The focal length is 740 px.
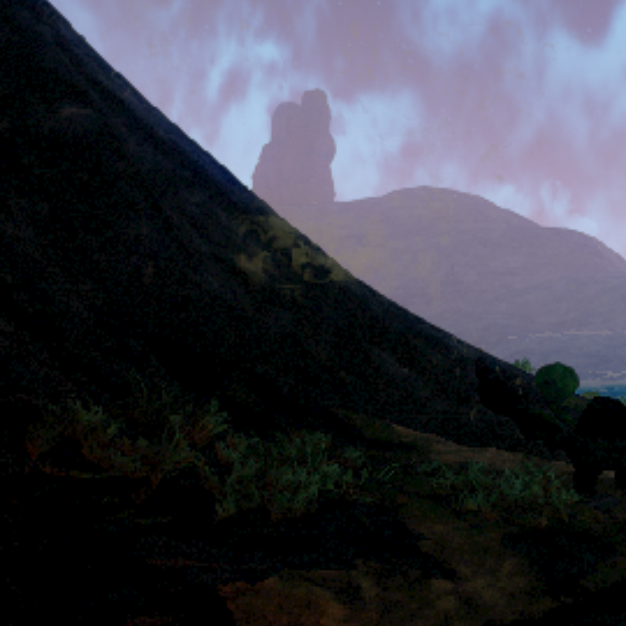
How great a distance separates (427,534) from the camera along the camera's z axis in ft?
7.06

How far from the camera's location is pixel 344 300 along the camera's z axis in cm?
513

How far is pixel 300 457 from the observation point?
2.63 m

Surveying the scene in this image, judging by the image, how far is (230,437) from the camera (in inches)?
108

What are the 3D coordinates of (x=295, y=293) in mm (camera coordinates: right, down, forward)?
(-97, -110, 4675)

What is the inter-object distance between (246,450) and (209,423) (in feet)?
0.86

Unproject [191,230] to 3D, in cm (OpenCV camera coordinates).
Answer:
(-66, -44, 442)

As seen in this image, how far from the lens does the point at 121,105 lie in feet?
16.3

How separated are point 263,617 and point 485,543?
0.72 m

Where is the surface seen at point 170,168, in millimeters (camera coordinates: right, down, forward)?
(-820, -833, 4793)

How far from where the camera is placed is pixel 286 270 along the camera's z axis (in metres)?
4.84

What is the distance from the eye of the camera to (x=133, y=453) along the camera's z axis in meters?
2.46

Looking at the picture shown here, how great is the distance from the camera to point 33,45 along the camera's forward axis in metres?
4.73

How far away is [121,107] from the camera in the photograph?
494 centimetres
